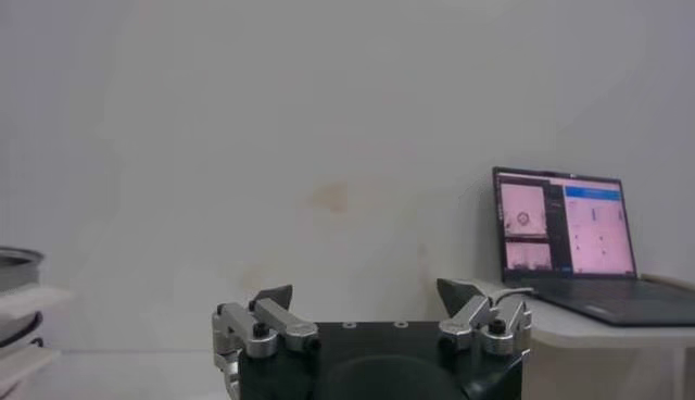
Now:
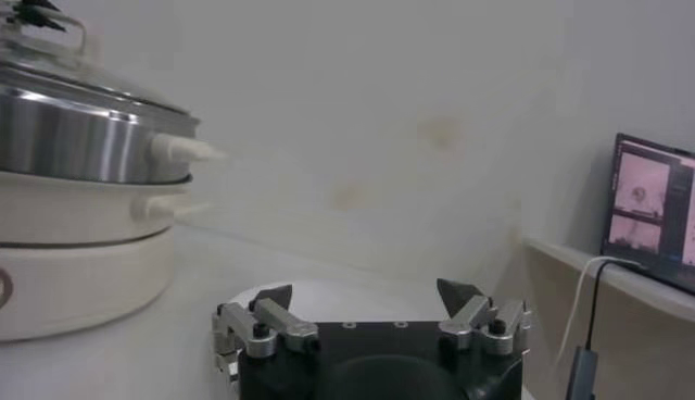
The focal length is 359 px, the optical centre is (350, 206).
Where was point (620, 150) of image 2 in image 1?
[498, 182]
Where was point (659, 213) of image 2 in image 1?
[544, 232]
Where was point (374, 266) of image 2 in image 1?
hidden
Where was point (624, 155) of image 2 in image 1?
[503, 186]
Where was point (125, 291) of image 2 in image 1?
out of view
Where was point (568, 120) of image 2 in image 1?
[448, 163]
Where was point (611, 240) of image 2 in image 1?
[510, 267]
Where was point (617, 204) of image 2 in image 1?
[507, 232]
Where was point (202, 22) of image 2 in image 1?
[64, 134]
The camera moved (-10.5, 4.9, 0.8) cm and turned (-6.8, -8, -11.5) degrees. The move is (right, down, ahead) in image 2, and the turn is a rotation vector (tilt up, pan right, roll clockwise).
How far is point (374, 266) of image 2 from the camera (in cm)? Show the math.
Same point in image 1: hidden, so can't triangulate
Depth by eye ≈ 76.8 cm
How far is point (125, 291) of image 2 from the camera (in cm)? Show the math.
Same point in image 1: out of view, so can't triangulate
Depth by eye ≈ 35.5 cm
